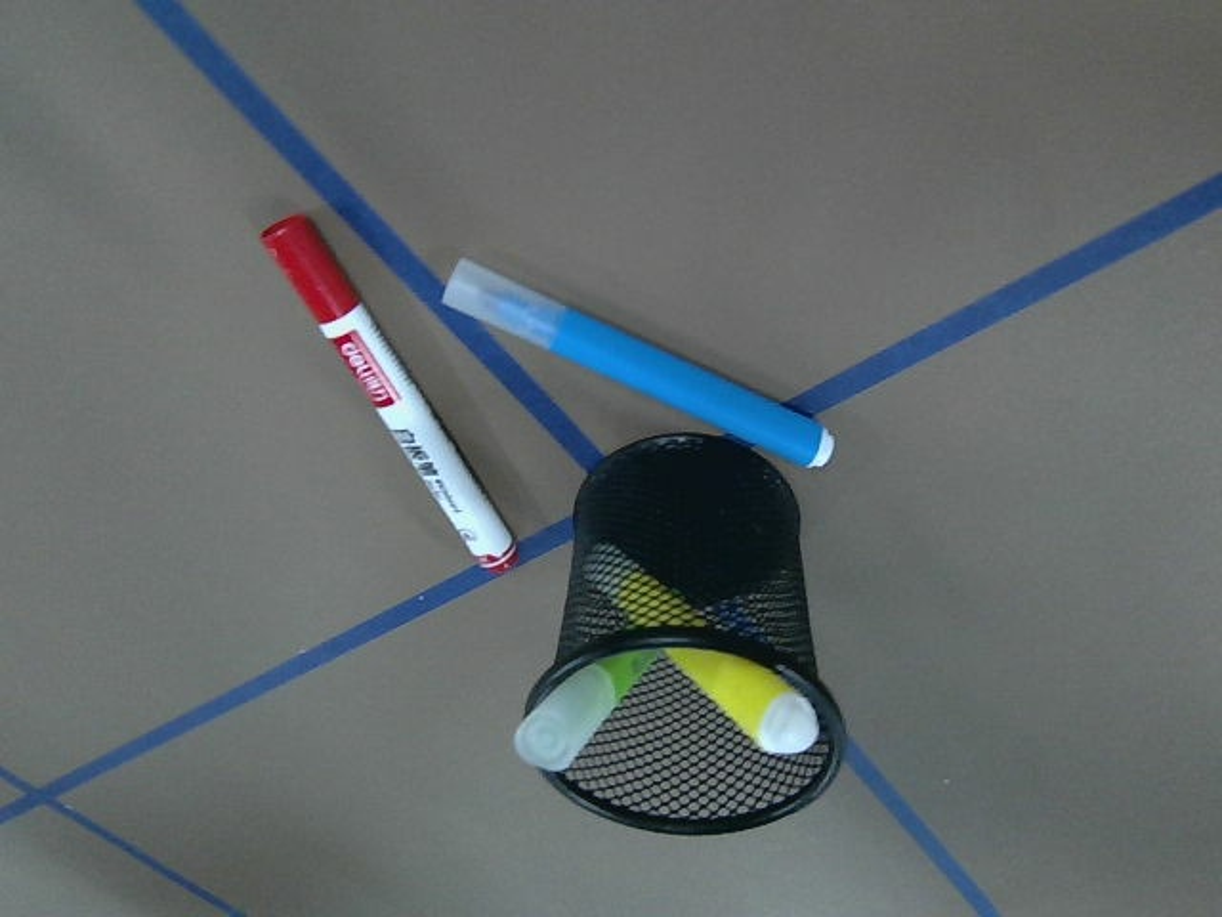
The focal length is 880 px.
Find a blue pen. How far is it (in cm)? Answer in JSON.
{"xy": [489, 297], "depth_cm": 26.6}
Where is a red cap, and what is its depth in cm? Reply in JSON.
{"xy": [294, 243], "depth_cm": 26.0}
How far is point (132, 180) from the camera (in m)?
0.264
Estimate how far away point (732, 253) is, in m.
0.261
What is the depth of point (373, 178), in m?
0.257
